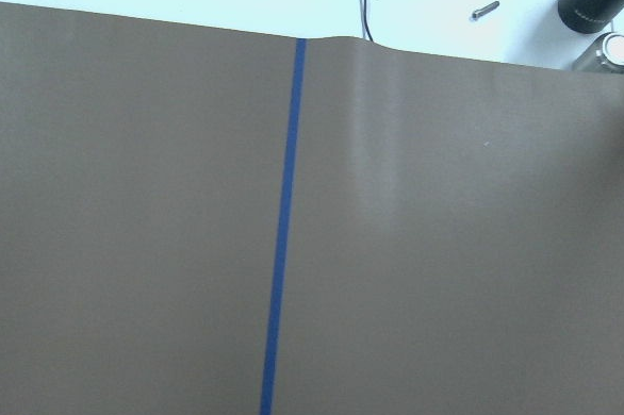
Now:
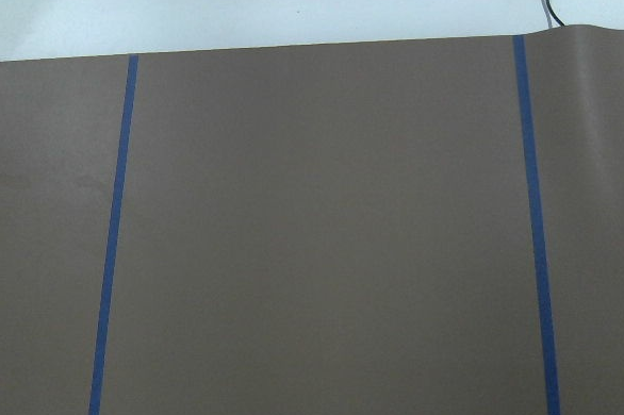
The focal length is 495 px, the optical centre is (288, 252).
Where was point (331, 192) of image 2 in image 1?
[91, 166]
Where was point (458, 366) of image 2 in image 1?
[183, 351]
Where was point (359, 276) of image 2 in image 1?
[103, 253]
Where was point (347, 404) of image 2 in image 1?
[66, 382]
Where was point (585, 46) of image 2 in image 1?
[359, 59]
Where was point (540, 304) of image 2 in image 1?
[272, 298]
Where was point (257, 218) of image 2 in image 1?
[8, 183]
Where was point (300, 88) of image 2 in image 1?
[80, 57]
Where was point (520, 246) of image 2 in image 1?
[264, 240]
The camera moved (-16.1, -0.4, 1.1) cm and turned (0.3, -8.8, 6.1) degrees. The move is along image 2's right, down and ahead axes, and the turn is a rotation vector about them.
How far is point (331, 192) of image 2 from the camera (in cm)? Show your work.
Same point in image 1: (91, 166)
Lens distortion: small
With the camera's turn undone = (91, 166) rotated by (-0.3, 8.8, -6.1) degrees = (167, 189)
Shift in x = 167 − 331 = -164 px
Pixels from centre = 167 − 288 = -121 px
Depth = (focal length × move right − pixels from centre × move ahead) ÷ shift = (495 × (-16.1) − (-121) × 1.1) ÷ (-164) = (-7969.5 − (-133.1)) ÷ (-164) = -7836.4 ÷ (-164) = 47.8 cm
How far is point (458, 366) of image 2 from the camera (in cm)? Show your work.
Same point in image 1: (183, 351)
Lens distortion: small
With the camera's turn undone = (183, 351) rotated by (-0.3, 8.8, -6.1) degrees = (271, 358)
Shift in x = 271 − 458 = -187 px
Pixels from centre = 271 − 288 = -17 px
Depth = (focal length × move right − pixels from centre × move ahead) ÷ shift = (495 × (-16.1) − (-17) × 1.1) ÷ (-187) = (-7969.5 − (-18.7)) ÷ (-187) = -7950.8 ÷ (-187) = 42.5 cm
